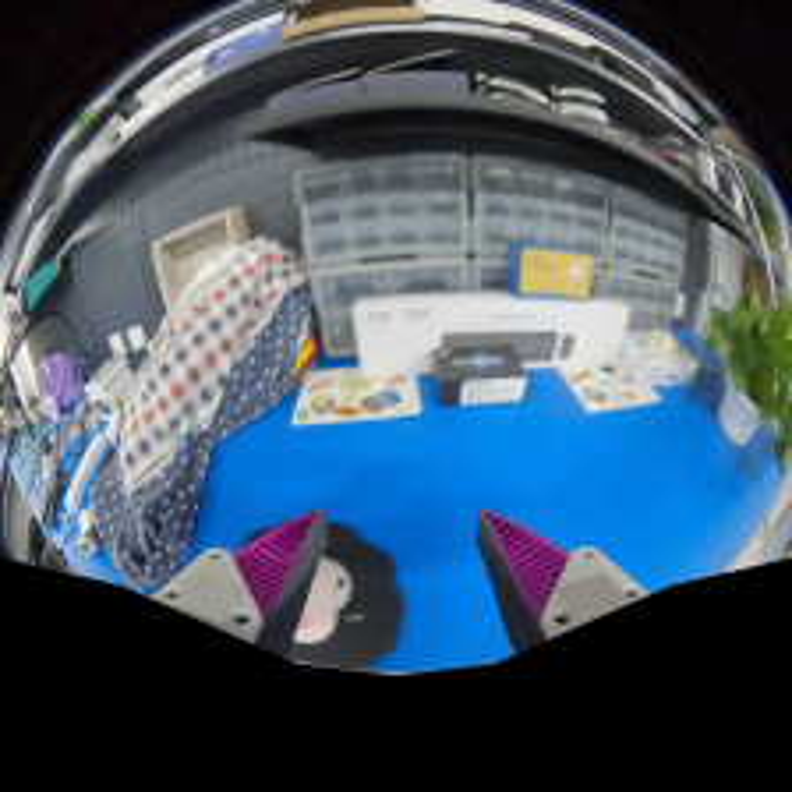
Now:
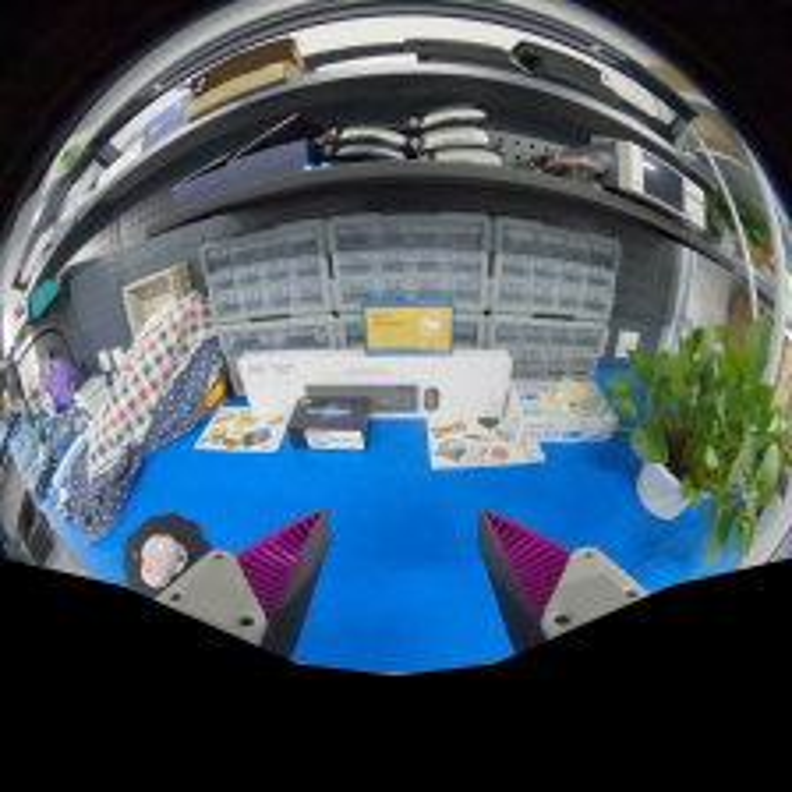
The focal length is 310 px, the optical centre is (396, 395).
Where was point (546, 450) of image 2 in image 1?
[659, 391]
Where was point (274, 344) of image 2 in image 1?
[392, 289]
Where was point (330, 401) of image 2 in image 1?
[473, 350]
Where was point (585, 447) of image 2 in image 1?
[678, 389]
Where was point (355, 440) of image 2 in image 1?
[516, 389]
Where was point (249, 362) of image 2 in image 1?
[369, 308]
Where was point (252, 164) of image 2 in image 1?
[401, 81]
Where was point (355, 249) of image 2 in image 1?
[499, 190]
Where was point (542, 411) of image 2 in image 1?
[656, 356]
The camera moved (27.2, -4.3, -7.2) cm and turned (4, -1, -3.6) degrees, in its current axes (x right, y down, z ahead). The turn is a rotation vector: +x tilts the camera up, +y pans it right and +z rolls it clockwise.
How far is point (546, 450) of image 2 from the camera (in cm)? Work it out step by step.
Same point in image 1: (659, 391)
Lens distortion: too large to triangulate
Estimated depth ≈ 52.9 cm
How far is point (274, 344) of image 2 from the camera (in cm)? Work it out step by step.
Same point in image 1: (392, 289)
Lens distortion: too large to triangulate
Estimated depth ≈ 62.2 cm
